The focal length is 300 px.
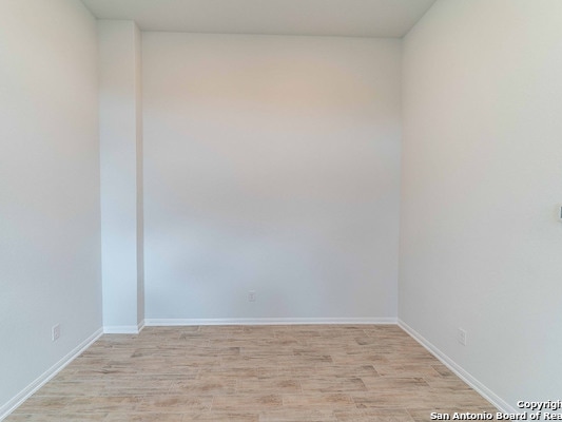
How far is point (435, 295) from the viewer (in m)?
2.83

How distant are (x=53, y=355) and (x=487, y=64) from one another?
3.90 metres

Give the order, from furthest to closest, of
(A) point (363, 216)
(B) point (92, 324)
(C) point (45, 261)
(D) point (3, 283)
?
(A) point (363, 216)
(B) point (92, 324)
(C) point (45, 261)
(D) point (3, 283)

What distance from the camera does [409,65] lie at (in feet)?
10.9

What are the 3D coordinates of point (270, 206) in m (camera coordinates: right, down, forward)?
(-0.13, -0.05, 3.40)

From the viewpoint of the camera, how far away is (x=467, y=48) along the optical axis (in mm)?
2429

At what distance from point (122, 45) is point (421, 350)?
4174mm

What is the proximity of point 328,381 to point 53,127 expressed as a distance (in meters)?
2.94

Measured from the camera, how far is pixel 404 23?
10.5ft

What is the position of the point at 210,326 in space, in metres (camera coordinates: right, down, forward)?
(-0.79, 1.28, 3.31)

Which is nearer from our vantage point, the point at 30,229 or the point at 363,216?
the point at 30,229

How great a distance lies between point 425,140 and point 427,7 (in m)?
1.22

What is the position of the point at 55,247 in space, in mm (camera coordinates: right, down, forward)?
(-1812, 292, 2316)

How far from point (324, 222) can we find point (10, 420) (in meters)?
3.00

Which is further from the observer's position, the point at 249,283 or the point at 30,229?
the point at 249,283

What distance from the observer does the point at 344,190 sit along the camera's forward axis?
3479 mm

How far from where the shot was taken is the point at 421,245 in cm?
309

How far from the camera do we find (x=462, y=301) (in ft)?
8.15

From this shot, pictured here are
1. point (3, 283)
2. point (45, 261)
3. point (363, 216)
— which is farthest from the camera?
point (363, 216)

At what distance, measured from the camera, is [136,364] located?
2.49 metres

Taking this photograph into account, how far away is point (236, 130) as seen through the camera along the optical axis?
3.33 meters

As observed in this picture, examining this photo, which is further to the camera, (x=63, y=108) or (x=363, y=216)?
(x=363, y=216)

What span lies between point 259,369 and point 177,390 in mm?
657
